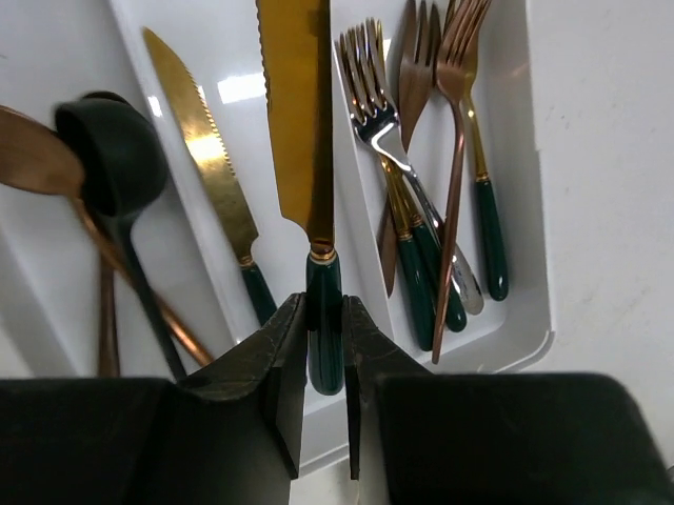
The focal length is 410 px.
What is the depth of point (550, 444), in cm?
3.0
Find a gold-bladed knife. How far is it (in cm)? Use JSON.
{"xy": [202, 139], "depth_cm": 19.5}
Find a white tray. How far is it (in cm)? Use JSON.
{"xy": [212, 34], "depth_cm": 18.7}
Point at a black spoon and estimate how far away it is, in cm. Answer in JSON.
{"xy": [116, 142], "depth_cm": 14.9}
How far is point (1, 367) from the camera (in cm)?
19.6
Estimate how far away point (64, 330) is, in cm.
19.8
